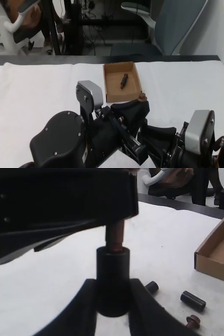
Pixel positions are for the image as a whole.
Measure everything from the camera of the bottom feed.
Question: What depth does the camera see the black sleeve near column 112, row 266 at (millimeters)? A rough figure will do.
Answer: 102

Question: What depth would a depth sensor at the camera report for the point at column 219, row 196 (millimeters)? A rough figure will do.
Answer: 1556

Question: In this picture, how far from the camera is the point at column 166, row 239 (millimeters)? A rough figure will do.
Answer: 498

